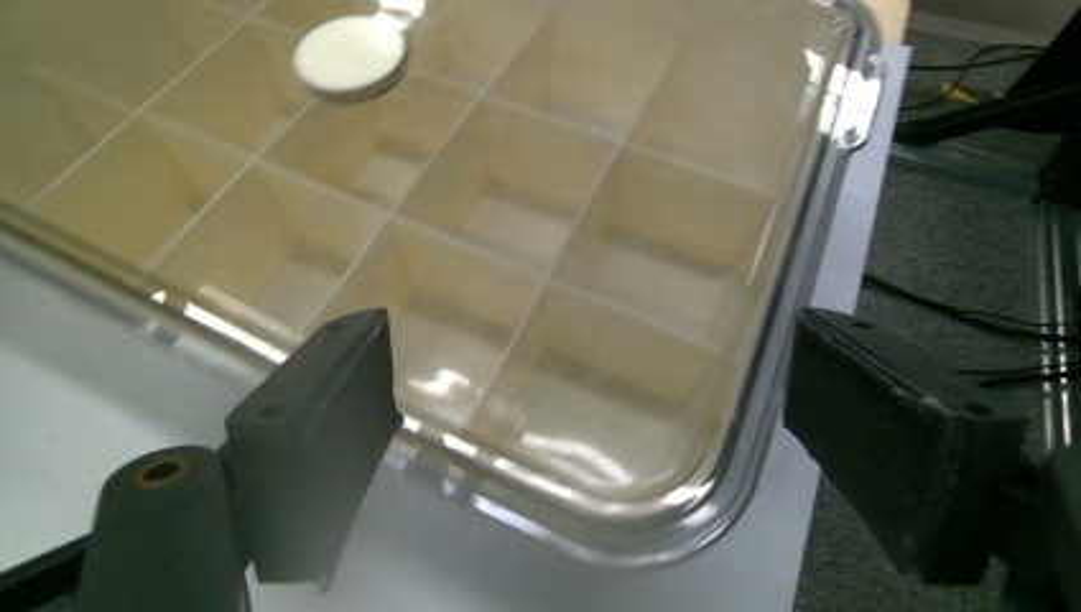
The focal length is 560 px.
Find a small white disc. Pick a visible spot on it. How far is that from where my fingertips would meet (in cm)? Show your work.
Where the fingertips would meet: at (583, 337), depth: about 11.2 cm
Small white disc: at (350, 52), depth: about 17.3 cm
Forward = object depth - fingertip depth = 17.3 - 11.2 = 6.1 cm
Right of the fingertips: about -6.8 cm
Down from the fingertips: about -8.6 cm
Total distance = sqrt(forward^2 + right^2 + down^2) = sqrt(6.1^2 + (-6.8)^2 + (-8.6)^2) = 12.5 cm
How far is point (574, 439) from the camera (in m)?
0.191
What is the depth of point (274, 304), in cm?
21.8
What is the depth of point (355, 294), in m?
0.179
